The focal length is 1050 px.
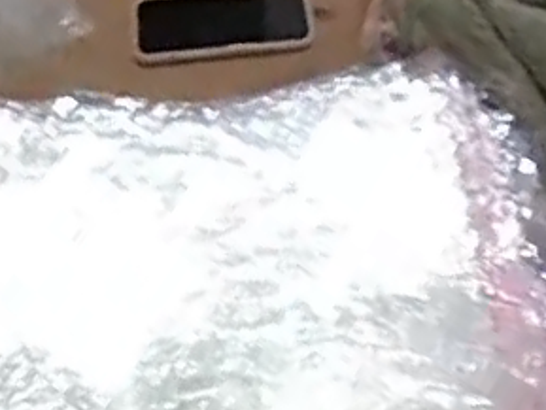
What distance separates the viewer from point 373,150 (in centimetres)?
78.8

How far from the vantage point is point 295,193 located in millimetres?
782

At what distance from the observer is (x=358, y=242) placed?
2.483ft

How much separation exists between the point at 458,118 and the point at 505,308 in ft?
0.511

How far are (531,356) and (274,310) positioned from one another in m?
0.177

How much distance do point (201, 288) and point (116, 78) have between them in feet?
0.868

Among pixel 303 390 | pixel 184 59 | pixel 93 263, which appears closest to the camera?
pixel 303 390

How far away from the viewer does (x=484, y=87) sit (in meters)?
0.821

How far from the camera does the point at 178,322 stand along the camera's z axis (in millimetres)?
710

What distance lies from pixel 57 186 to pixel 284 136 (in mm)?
172

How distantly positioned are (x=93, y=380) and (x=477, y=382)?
0.247m

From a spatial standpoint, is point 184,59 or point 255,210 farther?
point 184,59

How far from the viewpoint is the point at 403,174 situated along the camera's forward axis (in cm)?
77.9

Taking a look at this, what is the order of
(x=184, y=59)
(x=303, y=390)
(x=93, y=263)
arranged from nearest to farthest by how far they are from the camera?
(x=303, y=390) < (x=93, y=263) < (x=184, y=59)

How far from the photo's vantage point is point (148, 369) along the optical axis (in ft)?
2.248

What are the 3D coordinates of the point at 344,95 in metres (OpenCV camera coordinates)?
(0.055, -0.084, 0.807)

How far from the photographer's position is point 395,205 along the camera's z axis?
769 millimetres

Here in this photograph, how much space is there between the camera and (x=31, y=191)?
2.569 ft

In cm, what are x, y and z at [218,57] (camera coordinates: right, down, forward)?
(-4.7, -12.8, 92.4)

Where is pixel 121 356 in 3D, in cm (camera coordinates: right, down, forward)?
(-9.9, 9.9, 69.1)

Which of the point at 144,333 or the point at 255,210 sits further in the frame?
the point at 255,210

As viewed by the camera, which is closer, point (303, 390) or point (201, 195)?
point (303, 390)
